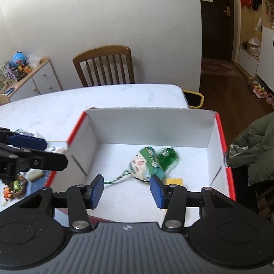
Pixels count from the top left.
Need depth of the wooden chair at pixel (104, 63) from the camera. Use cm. 111.8 cm
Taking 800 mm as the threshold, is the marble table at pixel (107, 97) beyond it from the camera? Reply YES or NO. NO
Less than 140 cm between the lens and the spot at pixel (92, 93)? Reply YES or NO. YES
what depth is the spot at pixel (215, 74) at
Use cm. 206.7 cm
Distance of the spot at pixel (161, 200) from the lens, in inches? 3.6 in
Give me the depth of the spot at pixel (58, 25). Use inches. 35.8 in
